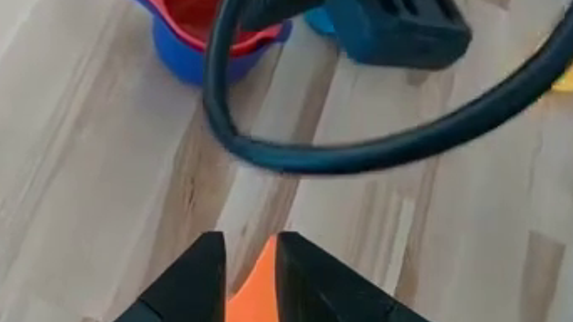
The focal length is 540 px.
What's the distance to the spot at pixel (41,193) from the camera position? A rough figure will do.

Approx. 33 cm.

Give an estimate of the distance between the spot at pixel (438,4) and the spot at pixel (538,200). A rough figure will do.

Approx. 29 cm.

How far away from the viewer does the spot at pixel (302,79) sit? A rough figure will do.

Approx. 42 cm.

depth check: the spot at pixel (567,89) vs the spot at pixel (372,198), which is farther

The spot at pixel (567,89).

Give me the range from the camera to the spot at pixel (384,42). A rough figure will do.

Approx. 19 cm.

How far do you reckon the spot at pixel (567,89) is from the spot at pixel (372,198)? A rough figure will do.

Approx. 21 cm.

Please tell me the depth of the spot at pixel (438,4) as seen from the camera. A rough figure will do.

Approx. 21 cm.

